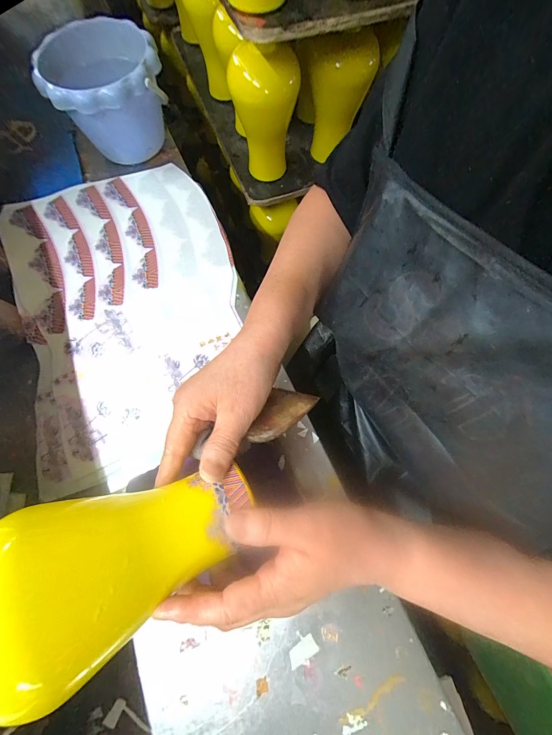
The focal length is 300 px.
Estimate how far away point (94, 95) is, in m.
0.372
